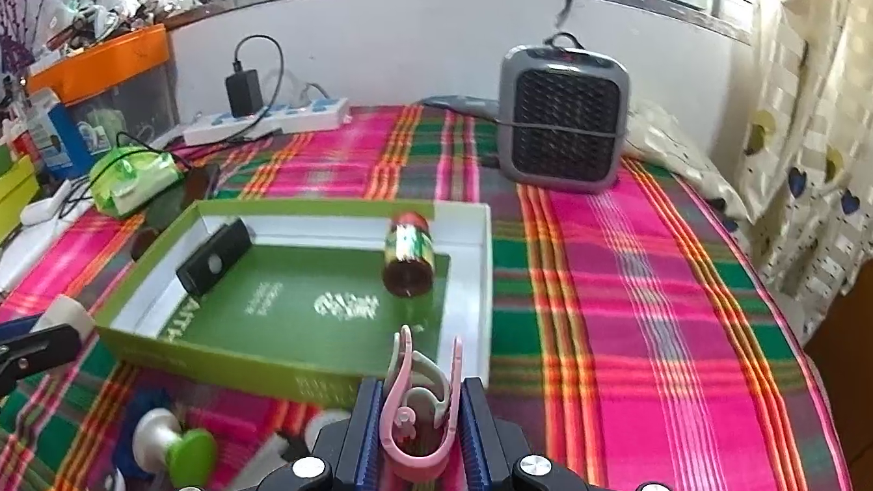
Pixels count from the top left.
What does the brown jar @ (410, 259) measure across? Give it in cm. about 2.9 cm
What's the depth to the pink clip @ (422, 415)? Give it in cm. about 10.8 cm
distance from camera to the grey heater @ (561, 130)? Give it in cm. about 30.5 cm
